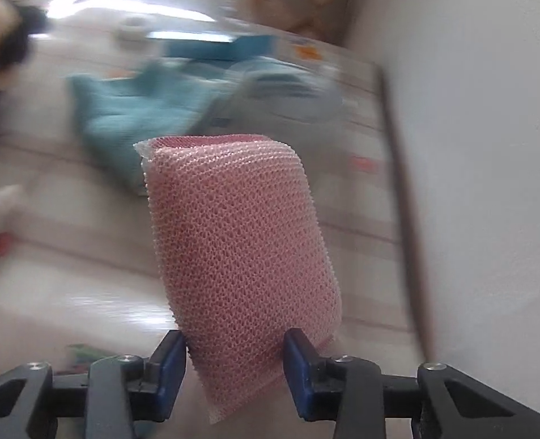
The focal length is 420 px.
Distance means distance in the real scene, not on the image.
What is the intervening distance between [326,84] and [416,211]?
0.117 metres

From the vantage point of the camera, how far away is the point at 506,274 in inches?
7.41

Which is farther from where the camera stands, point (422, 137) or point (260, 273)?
point (422, 137)

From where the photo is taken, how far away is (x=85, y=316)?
0.183 meters

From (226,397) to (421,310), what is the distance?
17.0 cm

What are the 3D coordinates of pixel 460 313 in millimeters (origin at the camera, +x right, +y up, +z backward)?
(109, -52, -219)

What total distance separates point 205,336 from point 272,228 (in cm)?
4.4

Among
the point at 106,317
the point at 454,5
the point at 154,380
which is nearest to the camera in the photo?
the point at 154,380

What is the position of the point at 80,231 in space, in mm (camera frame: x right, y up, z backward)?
(-110, -6, -229)

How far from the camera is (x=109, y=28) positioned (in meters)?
0.417

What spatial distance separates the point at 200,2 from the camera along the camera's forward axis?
161.4cm

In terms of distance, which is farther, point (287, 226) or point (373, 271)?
point (373, 271)

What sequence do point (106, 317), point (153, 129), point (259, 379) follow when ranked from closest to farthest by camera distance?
point (259, 379) < point (106, 317) < point (153, 129)

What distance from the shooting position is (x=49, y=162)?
0.866ft

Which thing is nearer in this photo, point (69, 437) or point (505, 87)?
point (69, 437)

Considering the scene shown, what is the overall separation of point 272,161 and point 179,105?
0.462 feet

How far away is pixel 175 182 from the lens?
0.130 metres

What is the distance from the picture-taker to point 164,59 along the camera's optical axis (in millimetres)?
337

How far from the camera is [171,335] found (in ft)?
0.425

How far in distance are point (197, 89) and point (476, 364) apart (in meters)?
0.233

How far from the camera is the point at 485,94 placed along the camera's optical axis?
24.4 cm

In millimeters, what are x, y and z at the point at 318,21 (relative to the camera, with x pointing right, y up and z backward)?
(94, 363, -720)

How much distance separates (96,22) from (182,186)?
1.316 ft
